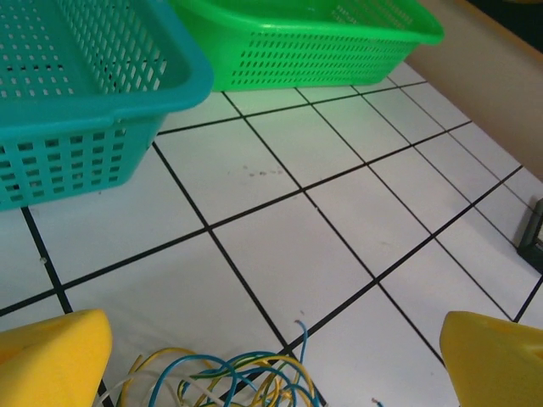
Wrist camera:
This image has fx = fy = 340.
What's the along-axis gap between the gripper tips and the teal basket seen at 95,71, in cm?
roughly 22.3 cm
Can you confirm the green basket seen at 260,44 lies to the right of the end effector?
no
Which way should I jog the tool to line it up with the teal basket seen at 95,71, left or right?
left
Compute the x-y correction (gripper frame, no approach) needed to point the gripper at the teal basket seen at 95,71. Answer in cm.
left: 14.6 cm / up: 4.9 cm
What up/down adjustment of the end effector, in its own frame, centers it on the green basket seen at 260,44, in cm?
up: 6.8 cm
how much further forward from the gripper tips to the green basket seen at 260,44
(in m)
roughly 0.264 m
